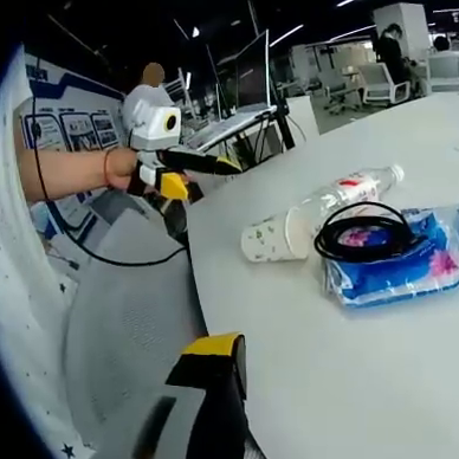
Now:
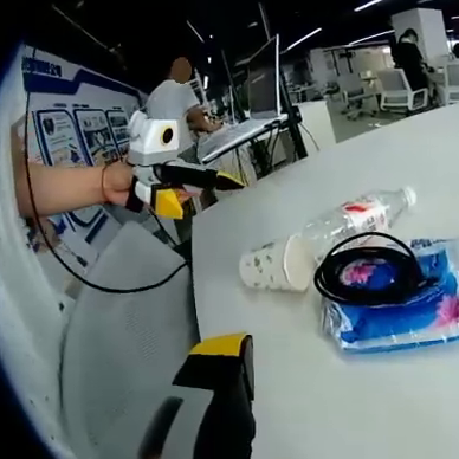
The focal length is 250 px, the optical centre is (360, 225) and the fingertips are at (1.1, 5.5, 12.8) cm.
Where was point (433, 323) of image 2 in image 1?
[427, 274]
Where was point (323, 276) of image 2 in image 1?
[323, 239]
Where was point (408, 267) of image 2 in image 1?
[400, 231]
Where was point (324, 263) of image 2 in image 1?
[322, 230]
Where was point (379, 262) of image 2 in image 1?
[373, 228]
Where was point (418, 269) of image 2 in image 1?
[409, 231]
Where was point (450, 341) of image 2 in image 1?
[444, 290]
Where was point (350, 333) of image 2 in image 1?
[351, 290]
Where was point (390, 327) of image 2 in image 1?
[388, 280]
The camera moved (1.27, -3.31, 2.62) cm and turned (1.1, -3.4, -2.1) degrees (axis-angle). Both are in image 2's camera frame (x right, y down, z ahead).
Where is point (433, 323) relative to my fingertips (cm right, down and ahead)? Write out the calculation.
Match in image 1: (427, 274)
Lens distortion: too large to triangulate
Depth by eye ≈ 20.8 cm
Right of the camera ≈ 6.6 cm
Down from the camera ≈ 8.9 cm
From the fingertips = (right, down, depth) − fingertips = (6.6, 8.9, 20.8) − (1.1, 5.5, 12.8) = (5.5, 3.4, 8.0) cm
Would the fingertips close on that exact spot? no
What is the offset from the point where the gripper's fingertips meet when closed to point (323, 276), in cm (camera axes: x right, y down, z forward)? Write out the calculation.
Match in image 1: (323, 239)
Lens distortion: small
With the camera's turn undone = (323, 239) rotated by (-1.1, 3.4, 2.1) degrees = (337, 243)
Shift in y = 243 − 276 = -33 px
Pixels from centre = 243 − 225 = 18 px
Depth = (focal length × move down − pixels from centre × move ahead) ÷ shift = (250 × (-3.31) − 18 × 2.62) ÷ (-33) = (-827.5 − 47.16) ÷ (-33) = -874.66 ÷ (-33) = 26.5 cm
Right of the camera = (x − centre x) × depth ÷ focal length = (323 − 360) × 26.5 ÷ 250 = -3.9 cm
Down from the camera = (y − centre y) × depth ÷ focal length = (276 − 225) × 26.5 ÷ 250 = 5.4 cm
From the fingertips = (right, down, depth) − fingertips = (-3.9, 5.4, 26.5) − (1.1, 5.5, 12.8) = (-5.0, -0.1, 13.7) cm
Would the fingertips close on that exact spot? no
